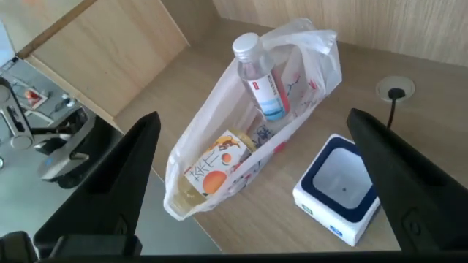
Query: Teleop here, how wide is the white cap at 247,46 so I can set the jaws? Report lengths in cm. Use a full sentence.
Result: The white cap at 247,46 measures 4 cm across.
Query: Depth of the bottle at 259,75 from the viewer? Report lengths in cm. Use a full sentence.
Result: The depth of the bottle at 259,75 is 35 cm.
Query: From where the camera stands, is the white shopping bag at 301,46 or the white cap at 247,46 closer? Use a full sentence.
Result: Between the white shopping bag at 301,46 and the white cap at 247,46, the one closer to the camera is the white cap.
